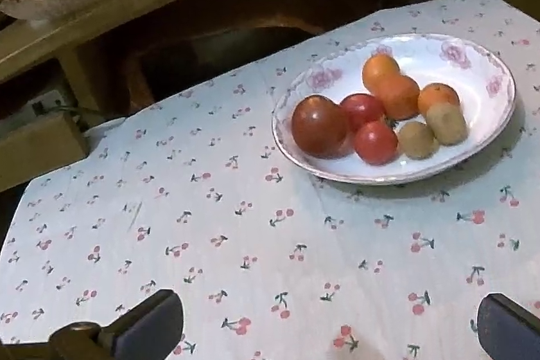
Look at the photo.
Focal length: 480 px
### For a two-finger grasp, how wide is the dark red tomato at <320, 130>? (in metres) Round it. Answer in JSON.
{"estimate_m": 0.04}

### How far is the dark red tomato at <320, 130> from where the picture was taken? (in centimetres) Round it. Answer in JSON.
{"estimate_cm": 33}

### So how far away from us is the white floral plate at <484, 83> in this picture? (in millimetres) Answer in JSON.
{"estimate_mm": 350}

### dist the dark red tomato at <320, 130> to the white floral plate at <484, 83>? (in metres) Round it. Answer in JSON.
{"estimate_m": 0.13}

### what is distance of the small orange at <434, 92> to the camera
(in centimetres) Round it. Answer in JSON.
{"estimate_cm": 34}

